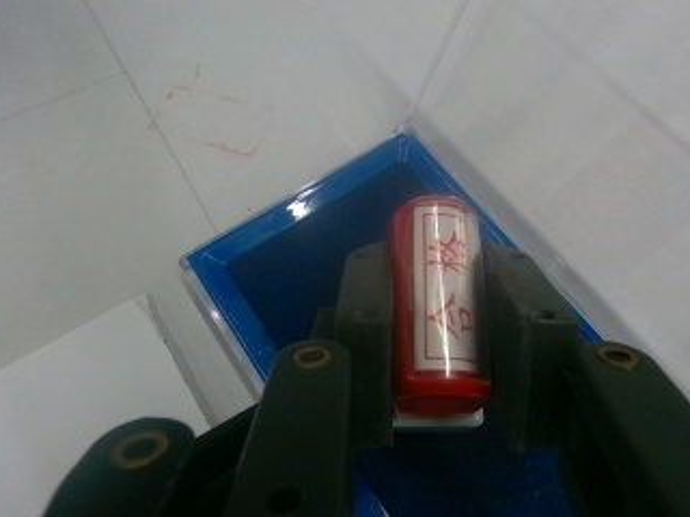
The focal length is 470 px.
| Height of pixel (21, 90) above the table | 0.0 cm. |
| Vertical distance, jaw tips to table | 4.0 cm. |
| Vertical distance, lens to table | 14.4 cm. |
